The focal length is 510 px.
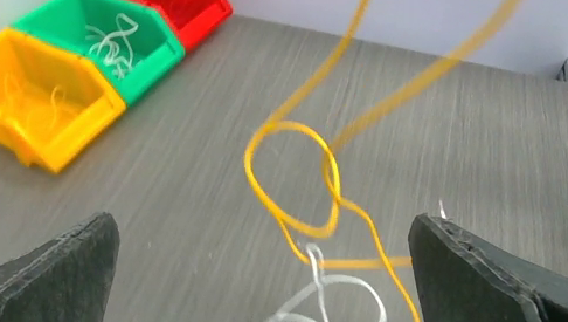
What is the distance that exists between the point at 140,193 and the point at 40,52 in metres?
0.22

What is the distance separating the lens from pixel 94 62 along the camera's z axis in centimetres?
58.8

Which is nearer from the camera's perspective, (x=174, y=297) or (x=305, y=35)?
(x=174, y=297)

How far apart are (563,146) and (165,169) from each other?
0.49m

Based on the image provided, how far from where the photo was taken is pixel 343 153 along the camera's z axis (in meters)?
0.61

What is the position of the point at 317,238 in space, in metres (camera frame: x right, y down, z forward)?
(0.035, 0.081, 0.529)

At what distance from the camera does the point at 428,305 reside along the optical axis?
5.42 inches

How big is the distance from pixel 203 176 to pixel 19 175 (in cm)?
21.0

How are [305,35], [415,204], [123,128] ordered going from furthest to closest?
[305,35] → [123,128] → [415,204]

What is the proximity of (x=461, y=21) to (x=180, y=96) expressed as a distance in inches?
16.76

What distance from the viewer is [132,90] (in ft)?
2.03

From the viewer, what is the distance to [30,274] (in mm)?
97

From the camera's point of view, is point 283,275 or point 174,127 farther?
point 174,127

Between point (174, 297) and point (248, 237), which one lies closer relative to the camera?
point (174, 297)

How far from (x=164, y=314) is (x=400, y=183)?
29.5cm

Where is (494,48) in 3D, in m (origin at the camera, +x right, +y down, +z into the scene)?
(0.320, -0.170, 0.766)

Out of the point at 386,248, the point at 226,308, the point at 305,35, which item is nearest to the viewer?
the point at 226,308

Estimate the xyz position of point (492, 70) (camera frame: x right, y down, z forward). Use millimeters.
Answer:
(300, -129, 727)

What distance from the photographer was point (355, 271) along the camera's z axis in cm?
50.5

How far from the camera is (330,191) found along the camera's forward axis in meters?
0.57

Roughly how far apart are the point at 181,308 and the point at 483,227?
12.83 inches

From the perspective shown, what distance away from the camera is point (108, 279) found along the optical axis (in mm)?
142

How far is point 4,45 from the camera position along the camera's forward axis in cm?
62.0
